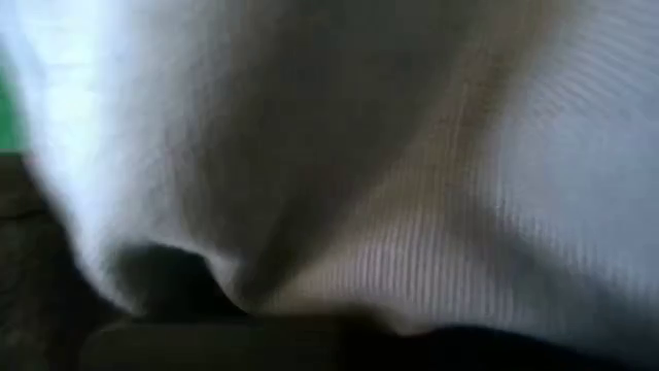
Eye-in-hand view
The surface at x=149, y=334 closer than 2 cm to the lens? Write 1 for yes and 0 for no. 0
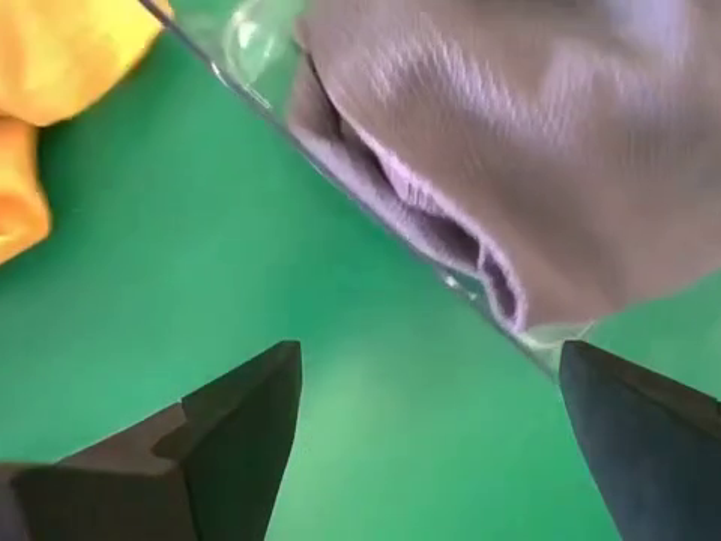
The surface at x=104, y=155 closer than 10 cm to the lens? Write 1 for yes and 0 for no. 0
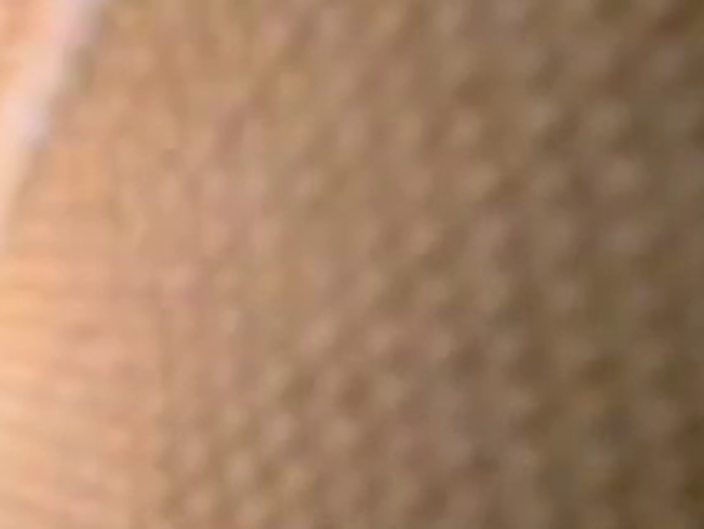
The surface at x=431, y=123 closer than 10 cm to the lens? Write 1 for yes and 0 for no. 1
